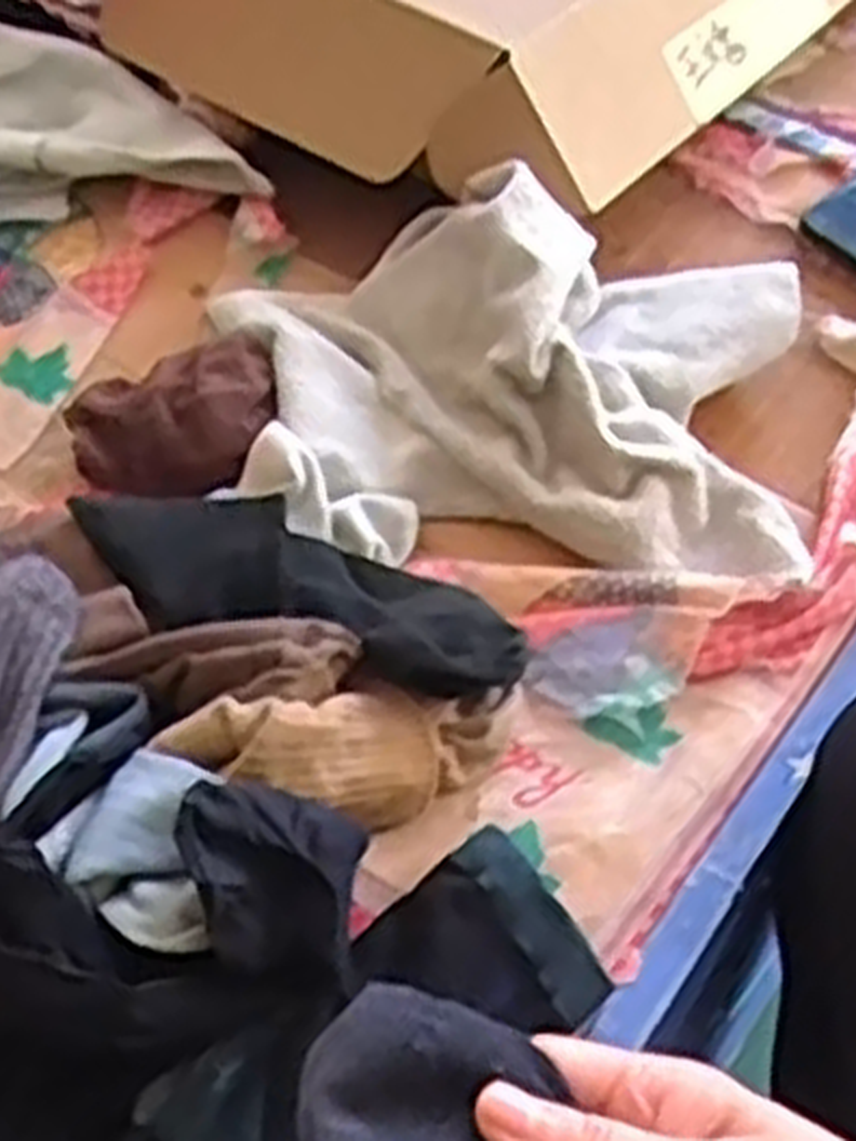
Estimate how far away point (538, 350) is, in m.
0.63
